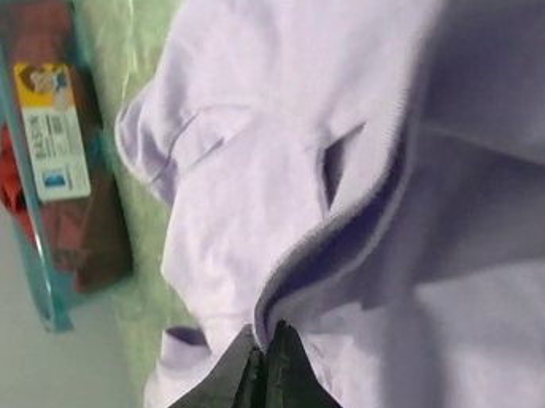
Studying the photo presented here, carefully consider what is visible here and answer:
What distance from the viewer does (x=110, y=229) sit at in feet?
1.988

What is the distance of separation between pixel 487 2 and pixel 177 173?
29.7cm

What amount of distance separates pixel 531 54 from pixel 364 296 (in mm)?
84

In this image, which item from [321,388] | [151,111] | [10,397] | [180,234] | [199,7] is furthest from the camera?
[10,397]

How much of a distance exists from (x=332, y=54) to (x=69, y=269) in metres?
0.431

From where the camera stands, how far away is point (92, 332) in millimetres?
796

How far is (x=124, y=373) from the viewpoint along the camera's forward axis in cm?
80.1

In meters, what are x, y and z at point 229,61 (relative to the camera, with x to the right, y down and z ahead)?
(-0.020, -0.065, 0.296)

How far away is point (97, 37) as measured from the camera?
0.574 m

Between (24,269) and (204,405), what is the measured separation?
2.454 ft

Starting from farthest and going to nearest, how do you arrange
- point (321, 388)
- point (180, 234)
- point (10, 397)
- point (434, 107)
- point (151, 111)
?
point (10, 397)
point (151, 111)
point (180, 234)
point (434, 107)
point (321, 388)

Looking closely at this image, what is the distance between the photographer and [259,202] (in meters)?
0.291

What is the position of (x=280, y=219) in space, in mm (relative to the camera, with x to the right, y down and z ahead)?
(4, 8, 283)

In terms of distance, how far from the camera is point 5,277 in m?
0.766

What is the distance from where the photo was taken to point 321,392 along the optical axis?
0.098 metres

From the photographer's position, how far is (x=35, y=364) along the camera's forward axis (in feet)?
2.501

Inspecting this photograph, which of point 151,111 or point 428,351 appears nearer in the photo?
point 428,351

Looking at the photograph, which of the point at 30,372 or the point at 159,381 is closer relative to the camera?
the point at 159,381

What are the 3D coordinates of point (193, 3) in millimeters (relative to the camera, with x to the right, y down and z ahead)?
(-37, -92, 301)

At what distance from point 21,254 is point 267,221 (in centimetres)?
57.9

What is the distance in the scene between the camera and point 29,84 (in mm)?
579

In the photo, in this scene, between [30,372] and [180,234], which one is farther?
[30,372]
